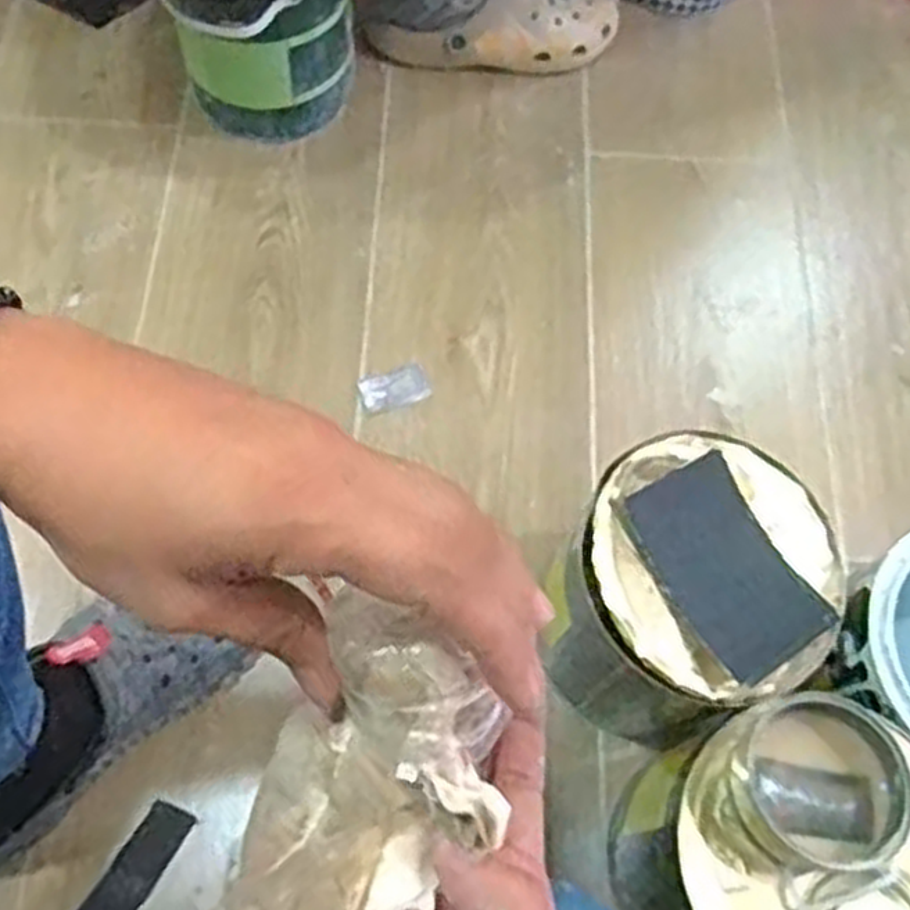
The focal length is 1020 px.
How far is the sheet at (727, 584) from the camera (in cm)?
60.7
